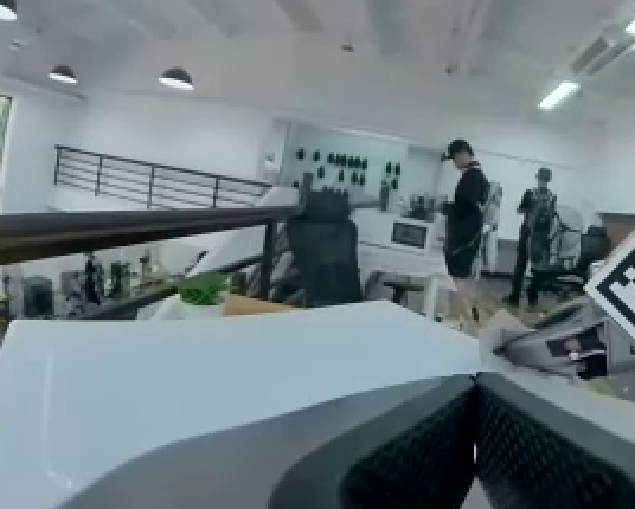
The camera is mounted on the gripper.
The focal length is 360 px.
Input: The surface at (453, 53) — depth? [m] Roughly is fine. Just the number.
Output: 4.56
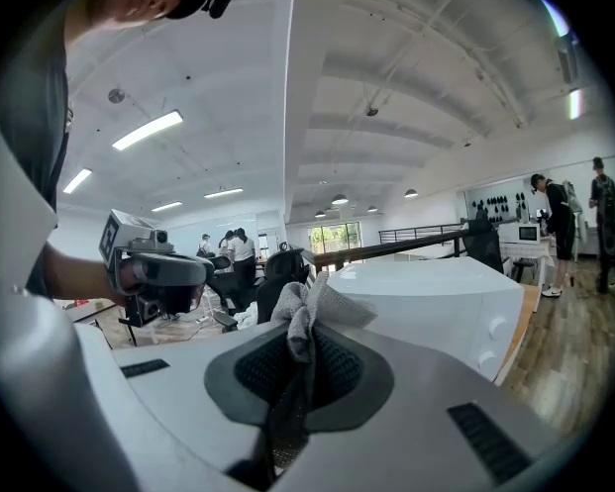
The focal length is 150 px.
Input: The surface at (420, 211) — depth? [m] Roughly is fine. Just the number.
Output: 5.62
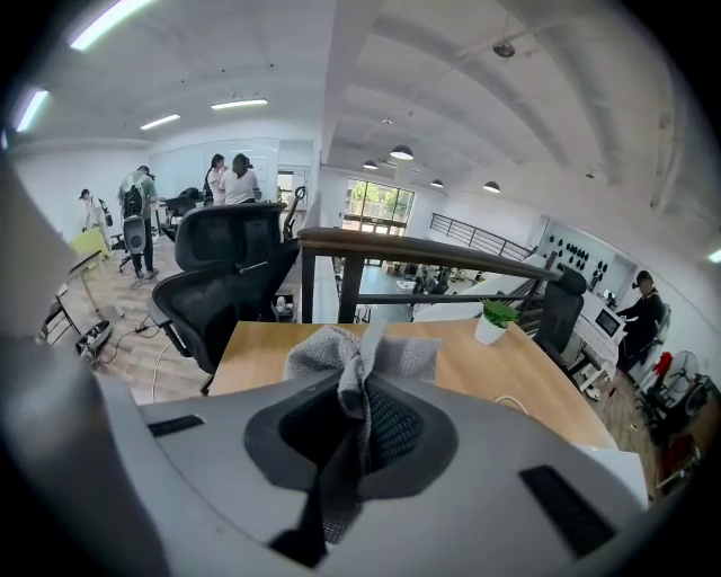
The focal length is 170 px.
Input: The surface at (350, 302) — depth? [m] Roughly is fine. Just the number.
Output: 0.64
